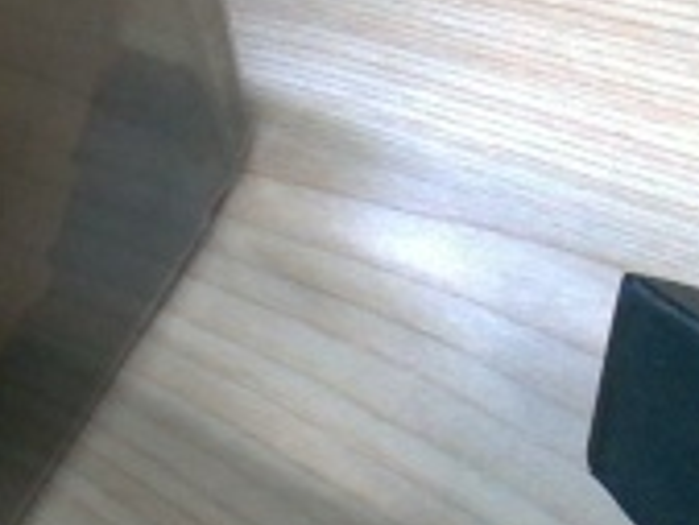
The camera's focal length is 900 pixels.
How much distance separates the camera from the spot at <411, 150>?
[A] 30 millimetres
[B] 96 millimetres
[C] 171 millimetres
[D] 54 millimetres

C

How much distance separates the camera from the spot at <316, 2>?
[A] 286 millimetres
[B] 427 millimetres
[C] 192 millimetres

C

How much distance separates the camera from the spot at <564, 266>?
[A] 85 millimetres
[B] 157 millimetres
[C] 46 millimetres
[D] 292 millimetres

B

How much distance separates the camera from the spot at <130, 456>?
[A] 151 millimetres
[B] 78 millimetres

A

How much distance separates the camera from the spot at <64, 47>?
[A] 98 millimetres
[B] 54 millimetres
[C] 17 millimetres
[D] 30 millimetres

A

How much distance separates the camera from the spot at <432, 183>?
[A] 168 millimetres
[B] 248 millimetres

A

